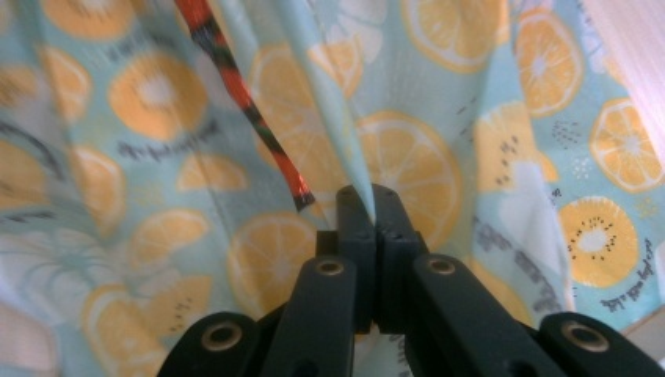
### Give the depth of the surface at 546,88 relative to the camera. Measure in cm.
18.8 centimetres

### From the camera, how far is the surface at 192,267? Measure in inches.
5.4 inches

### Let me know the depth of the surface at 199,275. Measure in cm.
13.8 centimetres

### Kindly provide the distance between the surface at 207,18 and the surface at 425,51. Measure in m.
0.103 metres

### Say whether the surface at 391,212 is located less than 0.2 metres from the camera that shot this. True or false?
True

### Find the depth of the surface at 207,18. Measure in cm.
15.2 centimetres

